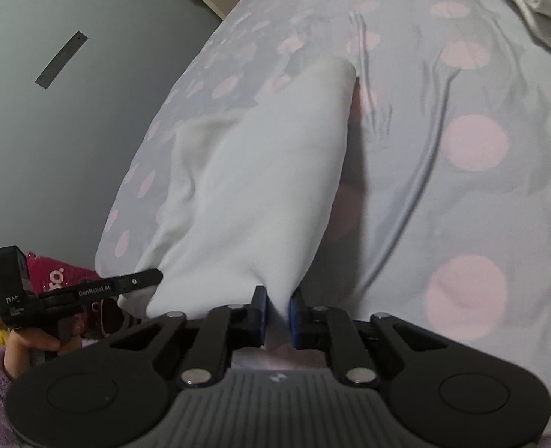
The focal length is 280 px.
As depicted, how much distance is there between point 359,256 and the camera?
0.256 m

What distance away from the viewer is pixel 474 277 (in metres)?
0.185

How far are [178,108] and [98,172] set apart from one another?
940 millimetres

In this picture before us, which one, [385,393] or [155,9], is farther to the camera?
[155,9]

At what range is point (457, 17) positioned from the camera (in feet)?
0.959

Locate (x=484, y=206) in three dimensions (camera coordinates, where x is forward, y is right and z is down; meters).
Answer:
(0.199, 0.186, -0.016)

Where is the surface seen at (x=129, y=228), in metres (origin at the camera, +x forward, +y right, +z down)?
(0.595, -0.343, 0.009)

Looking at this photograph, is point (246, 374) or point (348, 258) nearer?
point (246, 374)

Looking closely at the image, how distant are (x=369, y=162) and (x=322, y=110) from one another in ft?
0.296

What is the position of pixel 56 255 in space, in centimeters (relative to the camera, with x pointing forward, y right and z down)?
(116.3, -118.5, 16.5)

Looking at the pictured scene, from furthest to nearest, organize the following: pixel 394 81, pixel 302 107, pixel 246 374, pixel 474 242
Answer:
pixel 394 81
pixel 302 107
pixel 474 242
pixel 246 374

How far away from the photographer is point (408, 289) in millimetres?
218

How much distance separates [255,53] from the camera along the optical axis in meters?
0.594

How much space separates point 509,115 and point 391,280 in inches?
8.97

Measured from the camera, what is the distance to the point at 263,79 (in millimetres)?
505

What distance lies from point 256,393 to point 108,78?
181.0 centimetres

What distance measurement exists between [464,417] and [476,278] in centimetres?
19.5

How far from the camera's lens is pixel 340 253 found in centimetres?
26.9

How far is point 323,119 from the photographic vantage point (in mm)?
227

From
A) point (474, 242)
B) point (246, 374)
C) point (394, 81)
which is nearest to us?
point (246, 374)

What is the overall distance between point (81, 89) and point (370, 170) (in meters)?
1.646

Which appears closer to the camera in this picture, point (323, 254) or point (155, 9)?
point (323, 254)

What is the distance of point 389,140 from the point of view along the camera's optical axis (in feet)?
0.933
